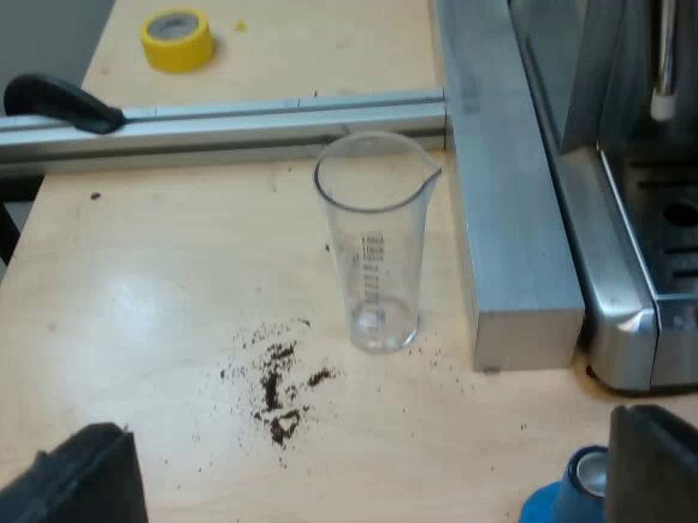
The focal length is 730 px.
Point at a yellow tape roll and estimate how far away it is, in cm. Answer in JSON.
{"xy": [178, 39], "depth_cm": 58.0}
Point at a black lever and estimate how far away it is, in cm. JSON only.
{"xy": [63, 102], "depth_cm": 49.8}
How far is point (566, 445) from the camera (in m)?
0.36
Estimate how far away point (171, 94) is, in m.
0.57
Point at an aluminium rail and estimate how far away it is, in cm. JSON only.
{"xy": [201, 120], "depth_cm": 50.4}
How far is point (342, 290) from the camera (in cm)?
38.2
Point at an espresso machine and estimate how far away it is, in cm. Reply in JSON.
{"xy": [652, 192], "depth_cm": 39.0}
